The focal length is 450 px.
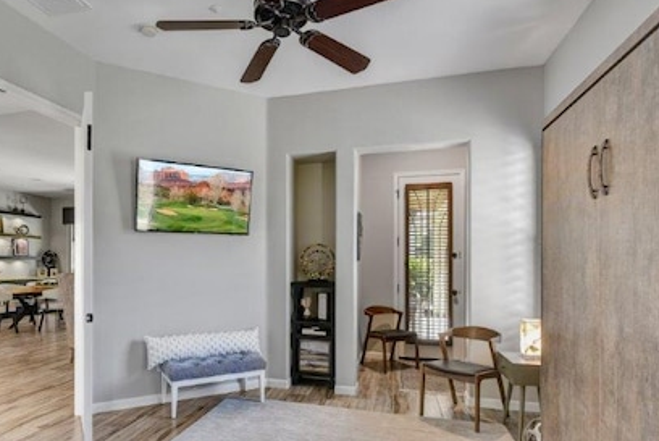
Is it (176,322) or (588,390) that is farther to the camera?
(176,322)

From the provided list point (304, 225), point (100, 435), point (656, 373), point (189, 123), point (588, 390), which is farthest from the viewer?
point (304, 225)

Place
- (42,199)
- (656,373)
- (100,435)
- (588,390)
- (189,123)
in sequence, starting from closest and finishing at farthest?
1. (656,373)
2. (588,390)
3. (100,435)
4. (189,123)
5. (42,199)

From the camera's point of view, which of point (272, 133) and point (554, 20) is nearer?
point (554, 20)

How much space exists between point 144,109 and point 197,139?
21.2 inches

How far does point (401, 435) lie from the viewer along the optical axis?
3.24m

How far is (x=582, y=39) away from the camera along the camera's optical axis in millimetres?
3341

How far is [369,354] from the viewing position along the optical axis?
5923 mm

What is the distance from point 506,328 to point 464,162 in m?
2.48

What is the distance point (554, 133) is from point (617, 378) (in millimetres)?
1354

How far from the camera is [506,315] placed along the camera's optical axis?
4031 mm

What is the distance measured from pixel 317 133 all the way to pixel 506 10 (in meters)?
1.88

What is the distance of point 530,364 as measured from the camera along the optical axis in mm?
3262

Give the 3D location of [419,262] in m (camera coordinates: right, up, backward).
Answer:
(1.12, -0.57, -5.95)

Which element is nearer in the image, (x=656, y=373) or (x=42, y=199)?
(x=656, y=373)

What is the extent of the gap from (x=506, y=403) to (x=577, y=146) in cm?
223

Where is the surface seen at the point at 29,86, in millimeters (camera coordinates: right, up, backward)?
(-2047, 910, -2910)

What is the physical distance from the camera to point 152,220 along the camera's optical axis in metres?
3.80

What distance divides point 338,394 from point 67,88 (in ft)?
11.6

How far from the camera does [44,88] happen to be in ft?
9.99

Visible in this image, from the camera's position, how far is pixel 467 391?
4207 mm

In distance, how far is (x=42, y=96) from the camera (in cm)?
302

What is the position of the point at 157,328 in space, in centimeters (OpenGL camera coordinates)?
(-156, -98, -378)
